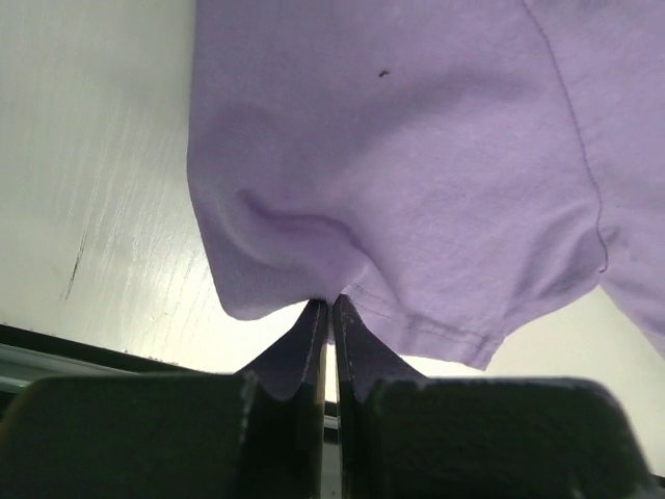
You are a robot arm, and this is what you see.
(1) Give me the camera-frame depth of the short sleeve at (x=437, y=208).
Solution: 17.3 centimeters or so.
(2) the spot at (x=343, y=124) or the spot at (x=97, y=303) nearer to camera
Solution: The spot at (x=343, y=124) is nearer the lens.
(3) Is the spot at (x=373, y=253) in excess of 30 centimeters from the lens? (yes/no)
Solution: no
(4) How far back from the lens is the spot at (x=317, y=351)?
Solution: Around 9.3 centimeters.
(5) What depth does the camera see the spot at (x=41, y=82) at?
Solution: I'd say 13.1 centimeters.
